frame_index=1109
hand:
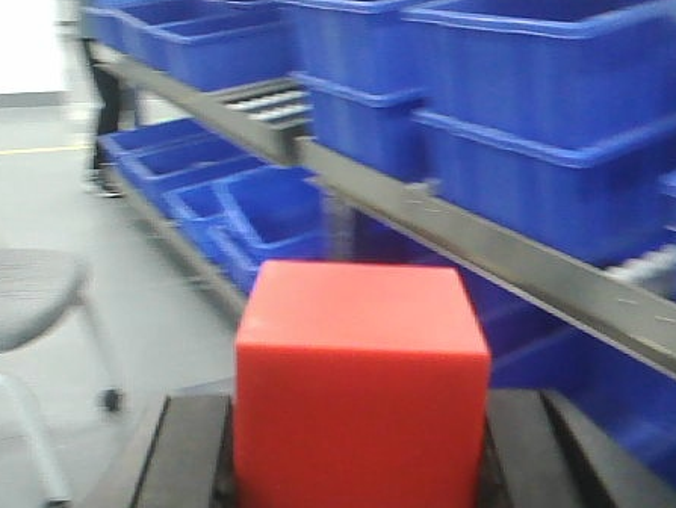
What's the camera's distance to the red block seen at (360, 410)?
10.1 cm
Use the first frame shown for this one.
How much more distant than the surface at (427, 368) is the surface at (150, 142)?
319.5 cm
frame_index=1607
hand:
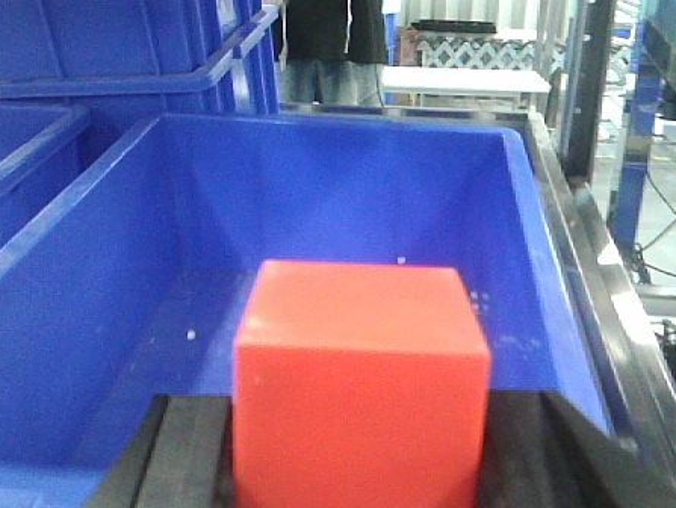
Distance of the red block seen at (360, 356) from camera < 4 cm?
No
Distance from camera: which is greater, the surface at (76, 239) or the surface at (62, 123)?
The surface at (62, 123)
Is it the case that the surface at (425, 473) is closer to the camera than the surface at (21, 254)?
Yes
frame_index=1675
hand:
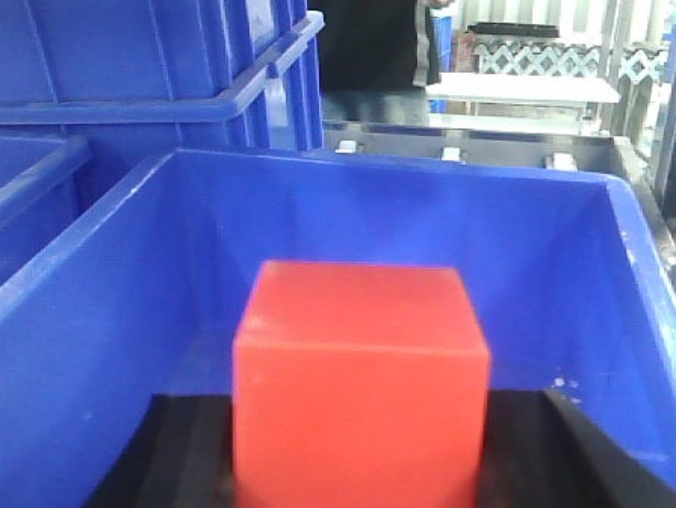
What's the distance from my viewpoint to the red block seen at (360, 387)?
10.5 cm
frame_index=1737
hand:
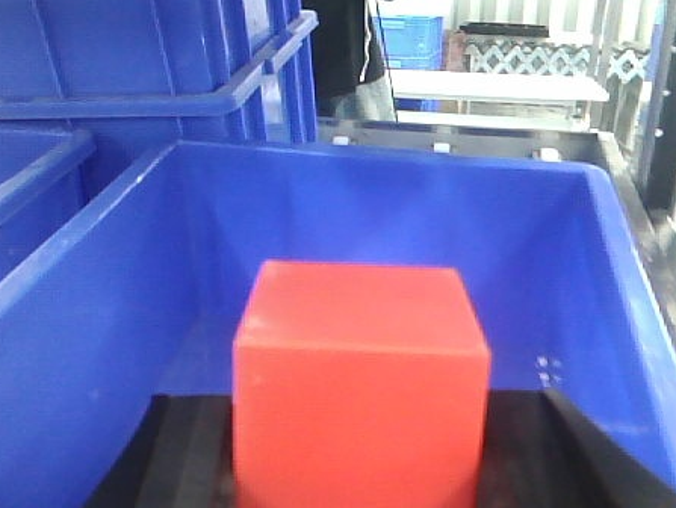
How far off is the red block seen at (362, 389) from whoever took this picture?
10.4 cm
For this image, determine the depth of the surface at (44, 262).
43.4 cm
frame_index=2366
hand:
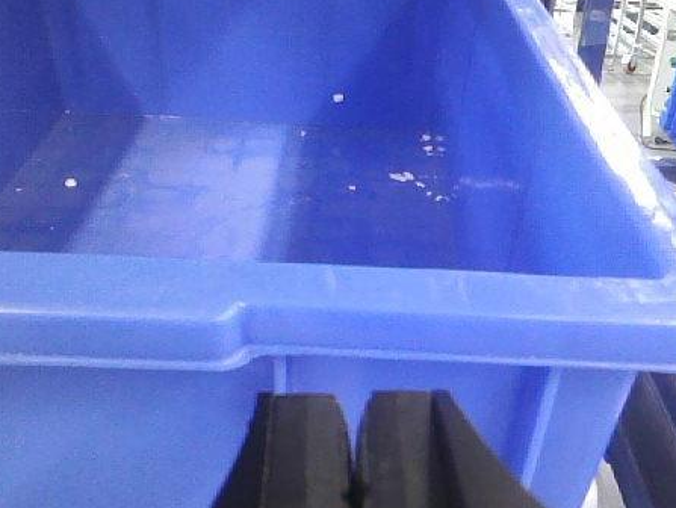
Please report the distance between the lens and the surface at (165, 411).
20.7 cm
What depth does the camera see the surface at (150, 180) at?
54.8 cm
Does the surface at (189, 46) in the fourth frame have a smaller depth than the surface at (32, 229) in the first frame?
Yes
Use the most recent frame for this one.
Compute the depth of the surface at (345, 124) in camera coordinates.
63.3 cm
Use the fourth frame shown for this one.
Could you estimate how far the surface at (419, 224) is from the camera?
60.5 cm
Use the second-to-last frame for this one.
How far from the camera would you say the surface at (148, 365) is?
57.7 cm
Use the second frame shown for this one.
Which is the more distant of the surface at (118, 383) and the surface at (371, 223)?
The surface at (371, 223)
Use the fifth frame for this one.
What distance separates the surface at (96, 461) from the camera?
22.0 cm
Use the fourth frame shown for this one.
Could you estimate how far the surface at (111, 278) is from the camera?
50.6 cm
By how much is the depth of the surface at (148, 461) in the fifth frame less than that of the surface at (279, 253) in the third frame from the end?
38.5 cm
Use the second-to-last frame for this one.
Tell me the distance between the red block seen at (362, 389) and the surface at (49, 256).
37.8 cm
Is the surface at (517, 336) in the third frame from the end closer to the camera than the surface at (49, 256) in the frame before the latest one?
No
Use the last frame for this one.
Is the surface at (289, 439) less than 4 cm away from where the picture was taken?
No
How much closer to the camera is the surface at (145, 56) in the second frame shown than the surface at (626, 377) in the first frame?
72.2 cm
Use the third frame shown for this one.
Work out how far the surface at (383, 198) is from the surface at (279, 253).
9.9 cm
